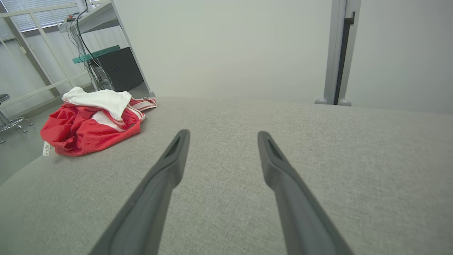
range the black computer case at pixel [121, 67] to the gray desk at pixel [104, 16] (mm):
838
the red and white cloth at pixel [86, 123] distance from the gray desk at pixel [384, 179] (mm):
502
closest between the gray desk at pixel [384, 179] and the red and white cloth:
gray desk
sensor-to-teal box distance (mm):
1561
